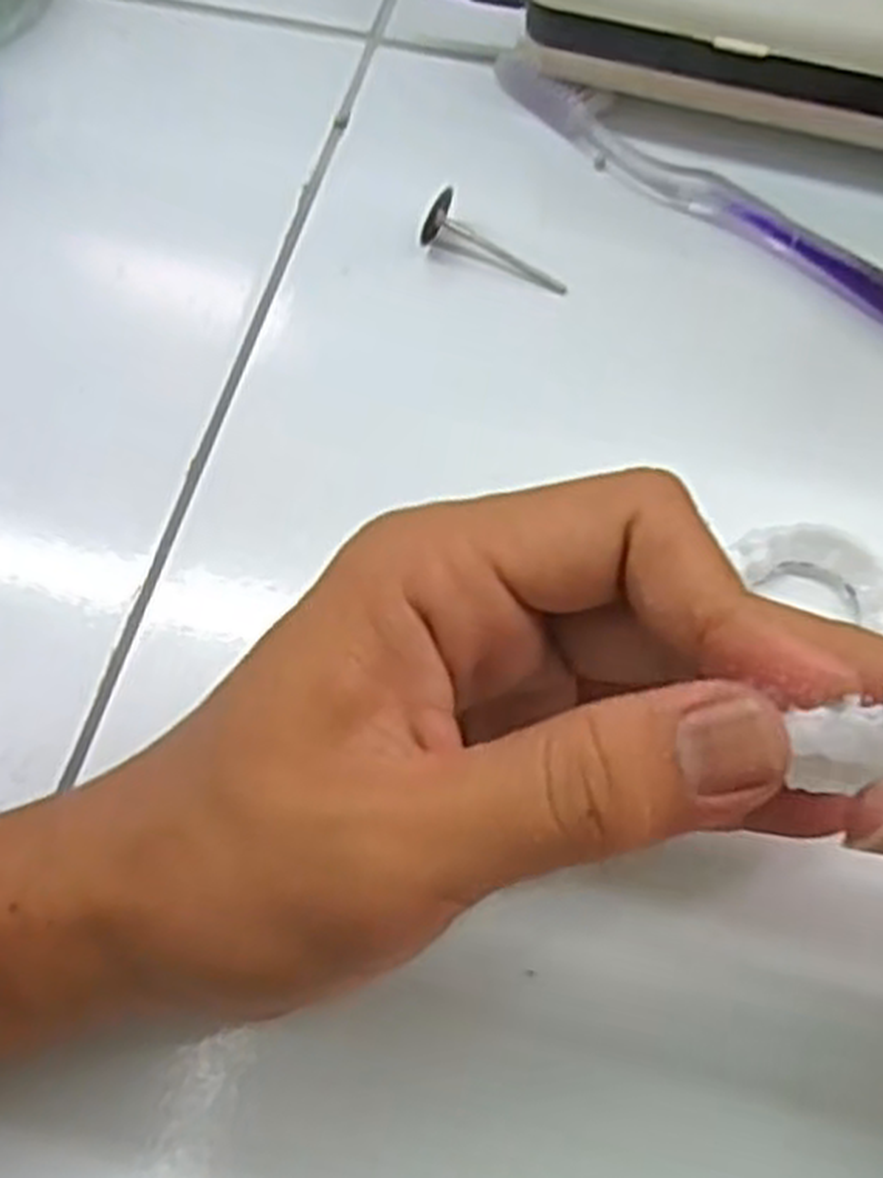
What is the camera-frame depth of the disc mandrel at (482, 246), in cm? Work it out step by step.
Edge pixels: (443, 188), (564, 294)
Physical size parallel to the image plane ≈ 4.6 cm
Apparent size = √((564 − 443)² + (294 − 188)²) = 161 px
Focal length ≈ 1110 px
Depth = focal length × physical size / apparent size = 1110 × 4.6 / 161 = 31.7 cm
